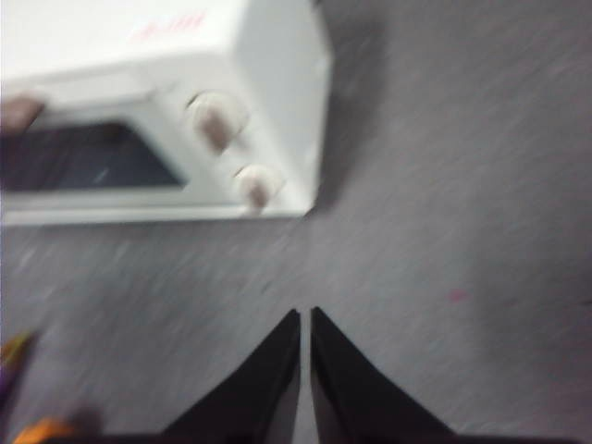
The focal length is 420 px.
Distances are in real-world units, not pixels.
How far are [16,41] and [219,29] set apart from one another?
6.58 inches

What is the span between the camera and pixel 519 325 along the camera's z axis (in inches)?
11.86

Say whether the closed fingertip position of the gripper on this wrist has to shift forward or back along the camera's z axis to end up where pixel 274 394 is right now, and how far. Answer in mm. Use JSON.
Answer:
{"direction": "back", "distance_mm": 47}

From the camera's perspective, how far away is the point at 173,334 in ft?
1.201

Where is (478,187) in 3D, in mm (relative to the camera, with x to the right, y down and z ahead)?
(154, -29, 369)

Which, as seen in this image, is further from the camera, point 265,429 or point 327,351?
point 327,351

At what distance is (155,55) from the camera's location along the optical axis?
0.237 m

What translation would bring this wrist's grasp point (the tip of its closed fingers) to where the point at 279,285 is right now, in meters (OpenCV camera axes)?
(-0.022, 0.027, 0.243)

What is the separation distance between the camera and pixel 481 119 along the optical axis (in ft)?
1.338

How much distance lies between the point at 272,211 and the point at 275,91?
0.398 feet

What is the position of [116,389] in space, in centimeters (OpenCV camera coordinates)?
(-15.7, 14.2, 35.1)

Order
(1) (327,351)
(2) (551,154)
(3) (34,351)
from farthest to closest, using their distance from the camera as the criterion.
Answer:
(3) (34,351)
(2) (551,154)
(1) (327,351)

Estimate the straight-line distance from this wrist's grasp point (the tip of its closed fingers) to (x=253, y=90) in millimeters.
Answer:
168

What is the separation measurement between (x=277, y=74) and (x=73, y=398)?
1.038 feet

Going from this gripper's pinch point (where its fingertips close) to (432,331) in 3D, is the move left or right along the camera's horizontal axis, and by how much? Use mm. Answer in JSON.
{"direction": "right", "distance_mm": 96}

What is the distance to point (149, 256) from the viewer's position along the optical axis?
419mm

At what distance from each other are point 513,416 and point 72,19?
0.395 m

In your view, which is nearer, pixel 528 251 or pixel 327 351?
pixel 327 351

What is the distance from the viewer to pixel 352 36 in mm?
528

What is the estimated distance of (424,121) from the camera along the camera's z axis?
1.392ft

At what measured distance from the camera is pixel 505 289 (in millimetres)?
317

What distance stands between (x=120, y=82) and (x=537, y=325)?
1.063ft

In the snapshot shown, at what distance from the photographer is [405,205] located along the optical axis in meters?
0.377

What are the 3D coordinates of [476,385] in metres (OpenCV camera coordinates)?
(0.119, 0.113, 0.288)

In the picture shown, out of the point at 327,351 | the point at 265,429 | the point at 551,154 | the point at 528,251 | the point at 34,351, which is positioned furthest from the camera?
the point at 34,351

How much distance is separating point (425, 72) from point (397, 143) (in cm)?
10.4

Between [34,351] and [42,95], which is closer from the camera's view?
[42,95]
